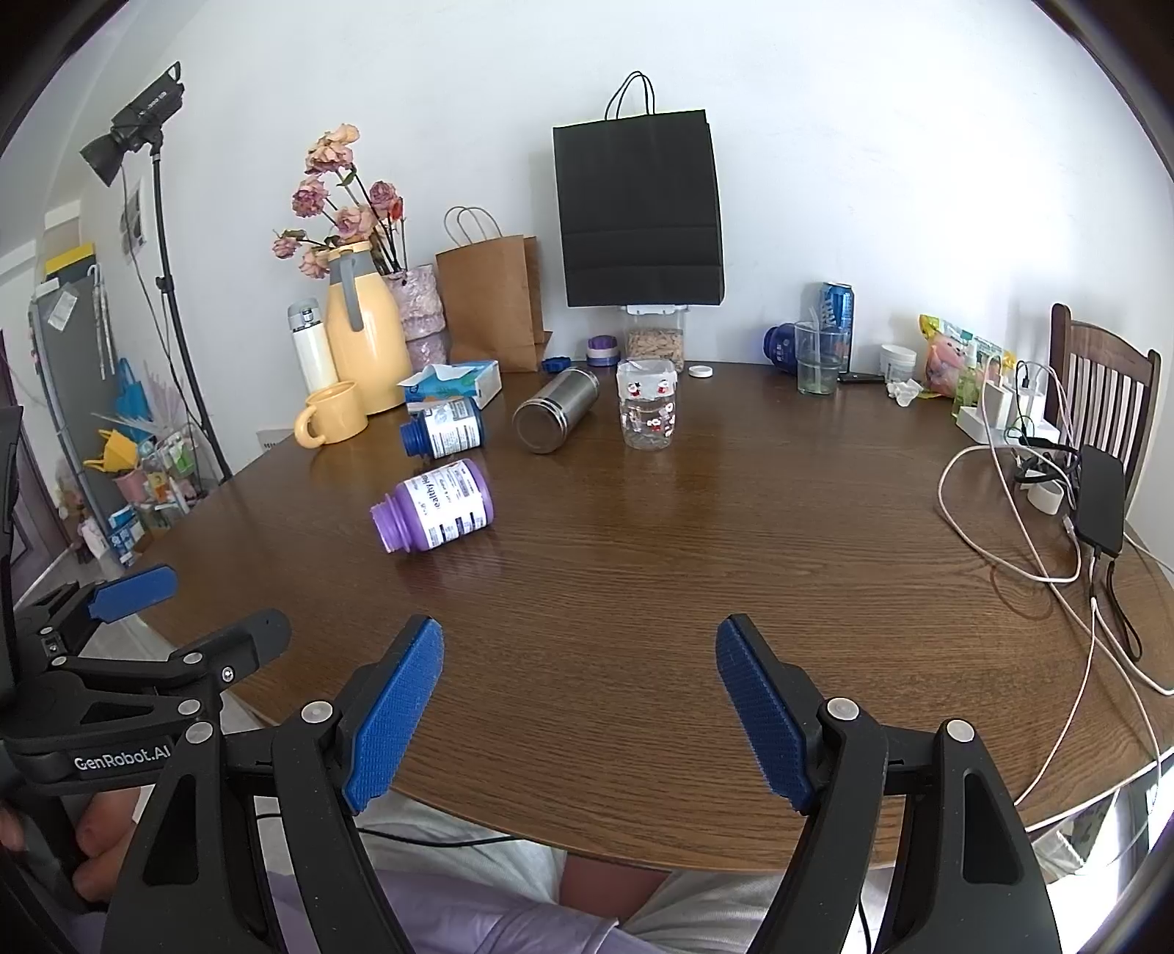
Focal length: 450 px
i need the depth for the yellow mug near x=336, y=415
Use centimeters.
62.3 centimeters.
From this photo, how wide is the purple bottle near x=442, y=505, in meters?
0.060 meters.
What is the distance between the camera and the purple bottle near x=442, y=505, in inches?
14.0 inches.
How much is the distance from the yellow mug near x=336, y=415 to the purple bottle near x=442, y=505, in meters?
0.403 meters.
